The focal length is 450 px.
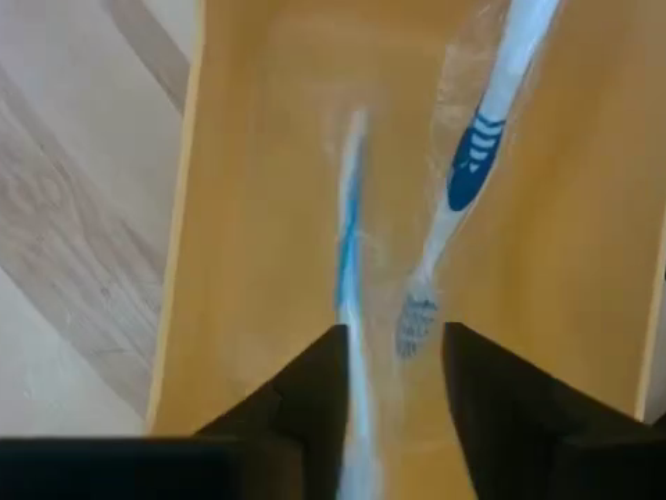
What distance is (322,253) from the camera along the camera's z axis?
190mm

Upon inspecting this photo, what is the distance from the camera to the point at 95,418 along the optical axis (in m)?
0.185

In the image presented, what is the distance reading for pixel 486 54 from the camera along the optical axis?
0.192 meters

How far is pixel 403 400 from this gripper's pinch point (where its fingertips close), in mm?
98

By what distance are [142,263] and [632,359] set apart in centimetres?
17.6

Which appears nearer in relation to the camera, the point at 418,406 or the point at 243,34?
the point at 243,34

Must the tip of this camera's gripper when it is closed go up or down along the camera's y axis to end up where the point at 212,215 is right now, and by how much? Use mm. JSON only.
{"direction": "up", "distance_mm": 33}

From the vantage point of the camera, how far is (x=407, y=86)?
19.2 centimetres

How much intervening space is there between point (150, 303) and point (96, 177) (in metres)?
0.054

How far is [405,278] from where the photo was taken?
19.4 cm

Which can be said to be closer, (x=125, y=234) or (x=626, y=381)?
(x=626, y=381)

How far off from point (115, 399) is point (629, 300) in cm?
18.9

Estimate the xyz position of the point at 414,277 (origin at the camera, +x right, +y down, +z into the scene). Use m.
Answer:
(0.035, 0.012, 0.193)

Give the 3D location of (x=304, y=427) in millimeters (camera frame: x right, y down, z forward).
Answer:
(-4, 24, 60)

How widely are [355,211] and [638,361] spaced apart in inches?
4.50

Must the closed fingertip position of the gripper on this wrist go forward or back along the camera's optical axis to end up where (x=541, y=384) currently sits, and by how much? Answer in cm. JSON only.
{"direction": "back", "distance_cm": 3.7}

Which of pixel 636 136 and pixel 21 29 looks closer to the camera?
pixel 636 136

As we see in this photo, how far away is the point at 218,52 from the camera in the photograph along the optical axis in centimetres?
15.0

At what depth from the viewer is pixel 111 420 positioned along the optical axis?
0.185 meters

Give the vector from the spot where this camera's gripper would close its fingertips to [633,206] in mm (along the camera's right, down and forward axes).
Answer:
(68, -33, 13)

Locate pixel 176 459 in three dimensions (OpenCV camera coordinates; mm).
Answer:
(-12, 16, 36)

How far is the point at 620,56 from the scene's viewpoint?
0.409 ft

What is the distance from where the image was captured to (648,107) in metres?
0.120

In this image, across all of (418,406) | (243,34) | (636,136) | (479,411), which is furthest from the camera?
(418,406)

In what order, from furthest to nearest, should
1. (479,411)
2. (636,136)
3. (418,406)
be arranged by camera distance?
(418,406) > (636,136) > (479,411)

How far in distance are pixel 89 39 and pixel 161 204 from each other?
0.069m

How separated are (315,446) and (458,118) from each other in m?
0.167
